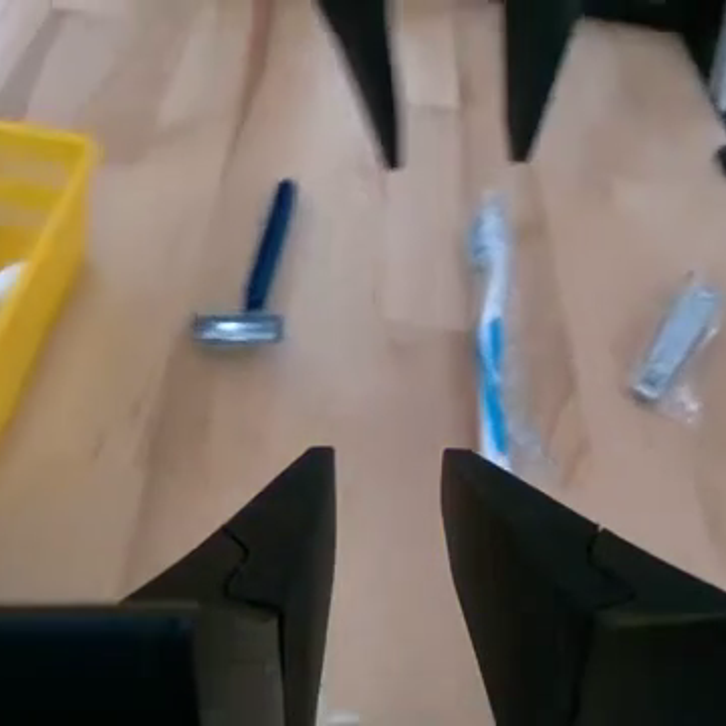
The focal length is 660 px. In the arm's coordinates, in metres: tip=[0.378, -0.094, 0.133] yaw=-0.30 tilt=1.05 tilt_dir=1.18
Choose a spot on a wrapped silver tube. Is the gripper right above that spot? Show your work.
Wrapped silver tube: at (674, 337)
Spot straight below the gripper: (301, 692)
Gap right in the picture ≈ 0.176 m
Gap up in the picture ≈ 0.160 m
Picture right, in the arm's axes = (cos(yaw), sin(yaw)) = (cos(-0.30), sin(-0.30)) = (0.955, -0.296)
Picture up, in the arm's axes = (-sin(yaw), cos(yaw)) = (0.296, 0.955)
Move = gap right × picture right + gap up × picture up = 0.176 × (0.955, -0.296) + 0.160 × (0.296, 0.955) = (0.215, 0.101) m
Goal = tip + move = (0.378, -0.094) + (0.215, 0.101) = (0.593, 0.007) m
Distance to move = √(0.215² + 0.101²) = 0.238 m
Lined up (within 0.02 m)? 0.238 ≥ 0.02, so no
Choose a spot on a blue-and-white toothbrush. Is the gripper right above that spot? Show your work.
Blue-and-white toothbrush: at (493, 331)
Spot straight below the gripper: (301, 692)
Gap right in the picture ≈ 0.082 m
Gap up in the picture ≈ 0.152 m
Picture right, in the arm's axes = (cos(yaw), sin(yaw)) = (cos(-0.30), sin(-0.30)) = (0.955, -0.296)
Picture up, in the arm's axes = (-sin(yaw), cos(yaw)) = (0.296, 0.955)
Move = gap right × picture right + gap up × picture up = 0.082 × (0.955, -0.296) + 0.152 × (0.296, 0.955) = (0.123, 0.121) m
Goal = tip + move = (0.378, -0.094) + (0.123, 0.121) = (0.501, 0.027) m
Distance to move = √(0.123² + 0.121²) = 0.173 m
Lined up (within 0.02 m)? 0.173 ≥ 0.02, so no
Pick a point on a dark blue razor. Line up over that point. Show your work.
Dark blue razor: at (263, 265)
Spot straight below the gripper: (301, 692)
Gap right in the picture ≈ -0.026 m
Gap up in the picture ≈ 0.182 m
Picture right, in the arm's axes = (cos(yaw), sin(yaw)) = (cos(-0.30), sin(-0.30)) = (0.955, -0.296)
Picture up, in the arm's axes = (-sin(yaw), cos(yaw)) = (0.296, 0.955)
Move = gap right × picture right + gap up × picture up = -0.026 × (0.955, -0.296) + 0.182 × (0.296, 0.955) = (0.029, 0.182) m
Goal = tip + move = (0.378, -0.094) + (0.029, 0.182) = (0.407, 0.088) m
Distance to move = √(0.029² + 0.182²) = 0.184 m
Lined up before moving (within 0.02 m)? 0.184 ≥ 0.02, so no
